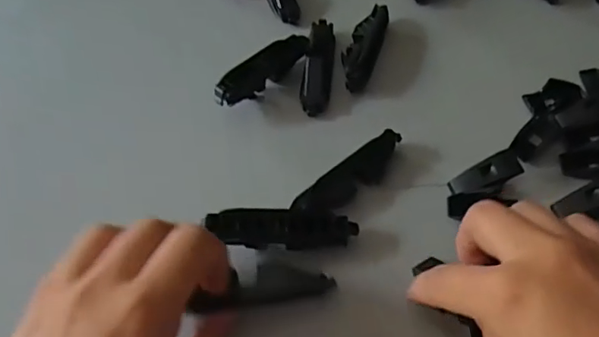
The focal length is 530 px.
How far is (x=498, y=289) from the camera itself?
0.189 m

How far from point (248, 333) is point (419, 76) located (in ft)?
0.680

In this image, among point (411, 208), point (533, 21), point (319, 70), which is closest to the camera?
point (411, 208)

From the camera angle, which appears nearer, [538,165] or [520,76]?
[538,165]

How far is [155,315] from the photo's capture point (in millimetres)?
199

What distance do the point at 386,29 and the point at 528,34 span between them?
0.342 feet

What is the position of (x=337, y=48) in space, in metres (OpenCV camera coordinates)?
(0.028, -0.085, 0.378)

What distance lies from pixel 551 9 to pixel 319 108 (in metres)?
0.204

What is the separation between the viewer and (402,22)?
39.2 cm

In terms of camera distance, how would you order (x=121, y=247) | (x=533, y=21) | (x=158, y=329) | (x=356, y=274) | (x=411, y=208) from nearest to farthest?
1. (x=158, y=329)
2. (x=121, y=247)
3. (x=356, y=274)
4. (x=411, y=208)
5. (x=533, y=21)

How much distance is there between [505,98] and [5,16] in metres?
0.359

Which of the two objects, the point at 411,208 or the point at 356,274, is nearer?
the point at 356,274

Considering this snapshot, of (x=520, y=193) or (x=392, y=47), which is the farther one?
(x=392, y=47)

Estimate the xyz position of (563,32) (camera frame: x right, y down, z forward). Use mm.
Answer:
(192, -99, 374)

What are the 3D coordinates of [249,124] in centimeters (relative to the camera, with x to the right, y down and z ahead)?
(-3.1, -2.8, 34.3)

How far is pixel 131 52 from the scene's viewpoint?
39.7 centimetres

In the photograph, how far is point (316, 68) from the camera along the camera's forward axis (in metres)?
0.346

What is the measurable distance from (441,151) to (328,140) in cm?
7.0

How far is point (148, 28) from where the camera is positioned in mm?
407

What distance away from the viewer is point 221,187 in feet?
1.017

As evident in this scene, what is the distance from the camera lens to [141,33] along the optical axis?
15.94 inches

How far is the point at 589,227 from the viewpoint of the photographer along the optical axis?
22.2 centimetres

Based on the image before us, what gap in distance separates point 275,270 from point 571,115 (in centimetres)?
21.7
